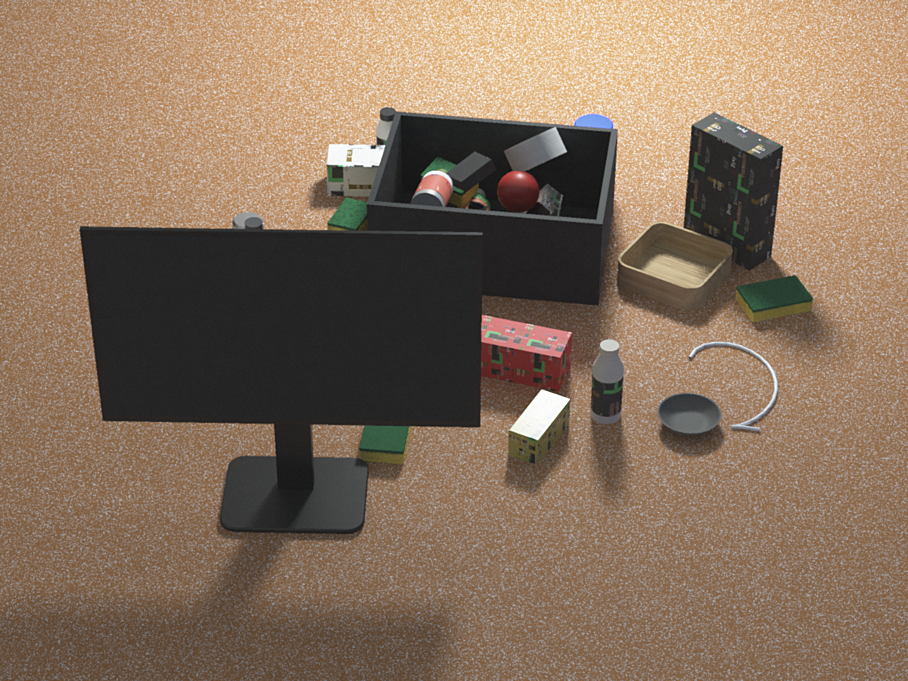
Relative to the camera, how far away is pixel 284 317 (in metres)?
3.22

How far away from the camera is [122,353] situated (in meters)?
3.27

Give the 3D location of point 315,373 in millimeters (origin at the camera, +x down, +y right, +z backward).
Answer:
(48, -203, -3286)

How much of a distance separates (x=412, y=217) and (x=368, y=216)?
0.08 metres

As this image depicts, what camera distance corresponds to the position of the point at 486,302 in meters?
3.84

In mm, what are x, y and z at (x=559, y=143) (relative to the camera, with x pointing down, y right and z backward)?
(-345, 185, -3910)

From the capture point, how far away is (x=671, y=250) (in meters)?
3.96

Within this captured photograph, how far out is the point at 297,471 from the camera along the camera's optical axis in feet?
11.21

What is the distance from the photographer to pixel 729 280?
389.2 centimetres

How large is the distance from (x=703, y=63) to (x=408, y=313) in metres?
1.47

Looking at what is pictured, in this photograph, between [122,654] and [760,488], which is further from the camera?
[760,488]

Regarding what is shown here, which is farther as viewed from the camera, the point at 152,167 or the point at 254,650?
the point at 152,167

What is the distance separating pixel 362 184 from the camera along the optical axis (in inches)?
160.57

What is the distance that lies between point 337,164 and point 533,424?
79.5 cm

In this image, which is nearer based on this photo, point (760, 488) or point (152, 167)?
point (760, 488)

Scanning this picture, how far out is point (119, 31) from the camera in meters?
4.57

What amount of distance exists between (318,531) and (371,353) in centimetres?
30.2
